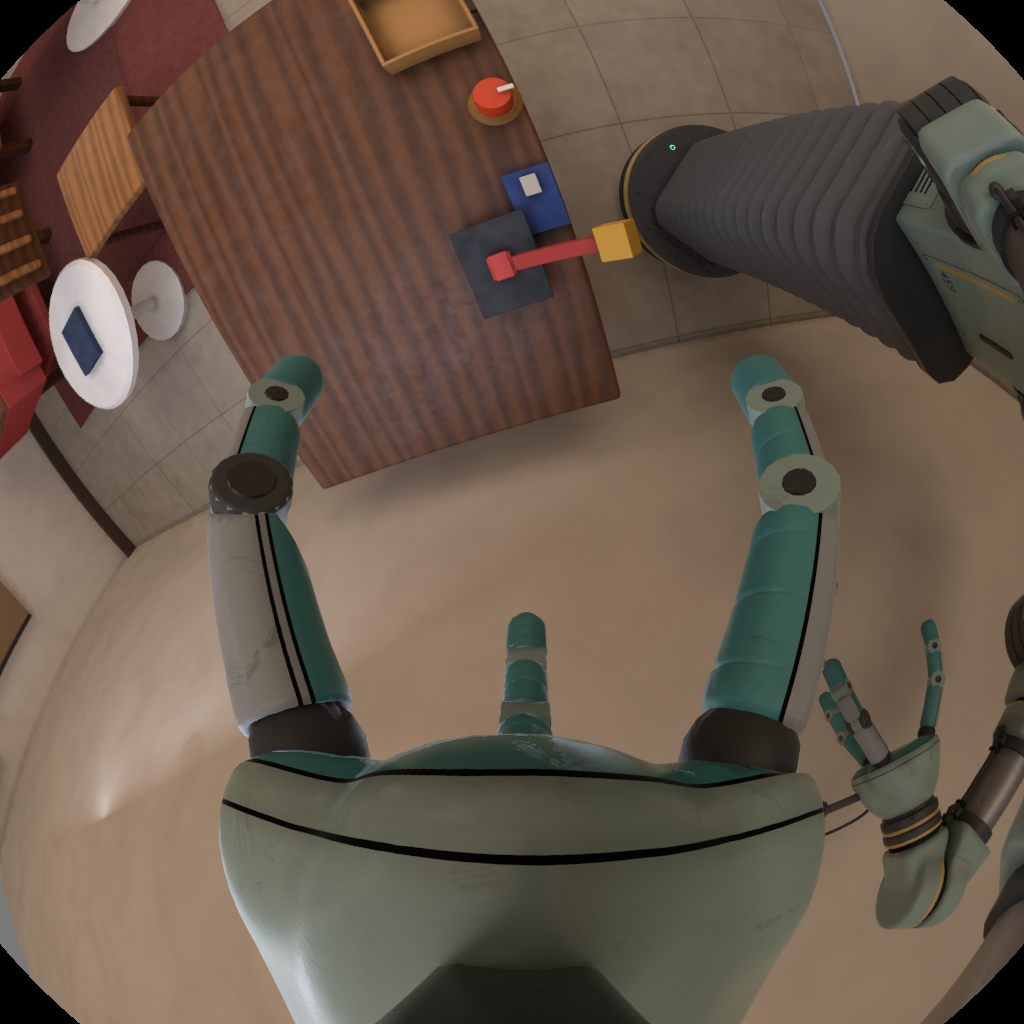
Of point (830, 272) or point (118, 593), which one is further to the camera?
point (118, 593)

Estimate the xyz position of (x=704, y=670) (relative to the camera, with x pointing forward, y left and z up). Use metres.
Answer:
(0.577, -0.316, -0.260)

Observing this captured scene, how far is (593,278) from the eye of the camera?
1343mm

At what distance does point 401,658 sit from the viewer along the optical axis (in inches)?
32.17

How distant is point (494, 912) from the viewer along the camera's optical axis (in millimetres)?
17

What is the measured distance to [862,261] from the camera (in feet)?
0.908

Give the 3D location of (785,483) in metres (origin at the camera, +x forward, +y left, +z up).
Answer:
(0.065, -0.053, 0.005)

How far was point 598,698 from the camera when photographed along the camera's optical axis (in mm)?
614

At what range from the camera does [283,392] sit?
0.090 m

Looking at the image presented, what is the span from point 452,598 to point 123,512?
3.507 m

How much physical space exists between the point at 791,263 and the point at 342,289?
0.869 meters

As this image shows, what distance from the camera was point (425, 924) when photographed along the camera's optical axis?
0.017 metres

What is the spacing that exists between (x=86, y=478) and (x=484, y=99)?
4.014 meters

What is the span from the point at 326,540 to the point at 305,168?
3.687 ft

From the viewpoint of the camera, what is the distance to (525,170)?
1.767 feet

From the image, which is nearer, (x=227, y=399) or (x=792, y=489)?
(x=792, y=489)

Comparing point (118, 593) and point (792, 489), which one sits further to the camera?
point (118, 593)

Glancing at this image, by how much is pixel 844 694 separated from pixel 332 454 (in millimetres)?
1126

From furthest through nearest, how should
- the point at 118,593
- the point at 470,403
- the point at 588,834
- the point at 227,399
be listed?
1. the point at 118,593
2. the point at 227,399
3. the point at 470,403
4. the point at 588,834

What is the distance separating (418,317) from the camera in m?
0.767

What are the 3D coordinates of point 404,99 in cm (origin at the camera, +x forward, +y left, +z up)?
(44.9, 20.0, 76.7)

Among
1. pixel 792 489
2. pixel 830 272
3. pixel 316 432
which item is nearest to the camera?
pixel 792 489

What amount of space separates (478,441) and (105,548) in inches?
147.88
